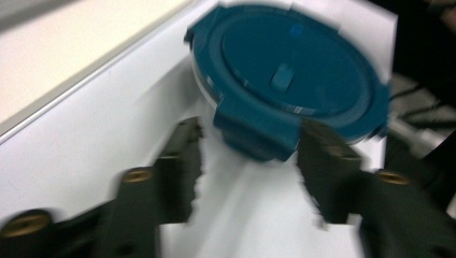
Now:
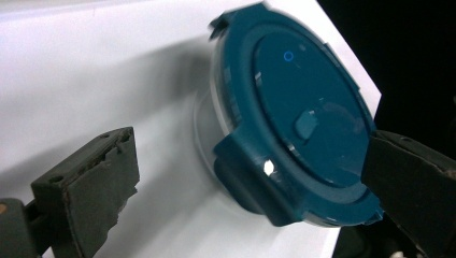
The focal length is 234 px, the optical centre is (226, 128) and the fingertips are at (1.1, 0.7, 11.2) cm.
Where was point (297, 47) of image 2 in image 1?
[259, 23]
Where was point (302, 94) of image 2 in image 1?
[275, 56]
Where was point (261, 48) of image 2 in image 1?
[226, 39]
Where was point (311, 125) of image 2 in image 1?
[288, 75]
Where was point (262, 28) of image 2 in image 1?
[225, 22]
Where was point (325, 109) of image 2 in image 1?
[299, 58]
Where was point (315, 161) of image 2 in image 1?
[301, 102]
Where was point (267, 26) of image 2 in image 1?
[228, 19]
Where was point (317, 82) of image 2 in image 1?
[288, 41]
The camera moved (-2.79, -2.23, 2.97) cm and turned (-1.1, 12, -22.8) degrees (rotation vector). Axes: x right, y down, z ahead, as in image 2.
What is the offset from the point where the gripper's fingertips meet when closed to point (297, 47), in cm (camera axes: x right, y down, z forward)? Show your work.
Match in image 1: (259, 23)
Lens distortion: small
With the camera's turn undone = (259, 23) rotated by (1.1, -12, 22.8) degrees = (249, 32)
Parallax in x = 249 - 297 = -48 px
Pixels from centre = 249 - 226 = 23 px
Depth = (focal length × move right - pixels from centre × move ahead) / parallax = (234 × (-2.79) - 23 × 2.97) / (-48) = (-652.86 - 68.31) / (-48) = -721.17 / (-48) = 15.0 cm
Right of the camera = (x - centre x) × depth / focal length = (297 - 226) × 15.0 / 234 = 4.6 cm
Down from the camera = (y - centre y) × depth / focal length = (47 - 128) × 15.0 / 234 = -5.2 cm
From the fingertips = (right, down, depth) - fingertips = (4.6, -5.2, 15.0) - (1.1, 0.7, 11.2) = (3.5, -5.9, 3.8) cm
Would closing now pinch that exact spot? no
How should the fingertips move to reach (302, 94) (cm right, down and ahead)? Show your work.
Match in image 1: (275, 56)
Lens distortion: small
With the camera's turn undone = (275, 56) rotated by (1.1, -12, 22.8) degrees = (251, 68)
Parallax in x = 251 - 302 = -51 px
Pixels from centre = 251 - 226 = 25 px
Depth = (focal length × move right - pixels from centre × move ahead) / parallax = (234 × (-2.79) - 25 × 2.97) / (-51) = (-652.86 - 74.25) / (-51) = -727.11 / (-51) = 14.3 cm
Right of the camera = (x - centre x) × depth / focal length = (302 - 226) × 14.3 / 234 = 4.6 cm
Down from the camera = (y - centre y) × depth / focal length = (94 - 128) × 14.3 / 234 = -2.1 cm
From the fingertips = (right, down, depth) - fingertips = (4.6, -2.1, 14.3) - (1.1, 0.7, 11.2) = (3.5, -2.8, 3.1) cm
Would closing now pinch that exact spot? no
